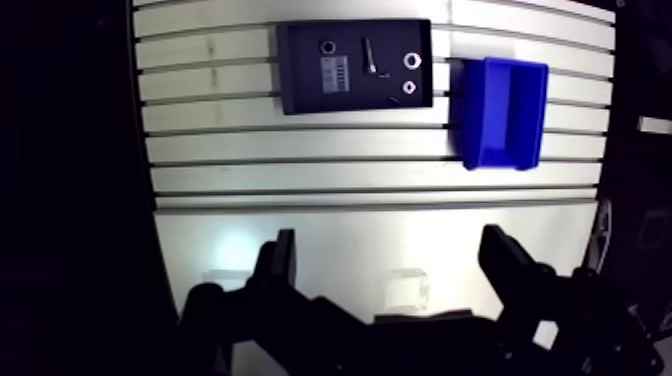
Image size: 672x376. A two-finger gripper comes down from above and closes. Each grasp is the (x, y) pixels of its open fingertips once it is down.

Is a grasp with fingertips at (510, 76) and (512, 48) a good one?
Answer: Yes

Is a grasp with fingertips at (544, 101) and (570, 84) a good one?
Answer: No

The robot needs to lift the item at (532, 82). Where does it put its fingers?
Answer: [[461, 67], [491, 114]]

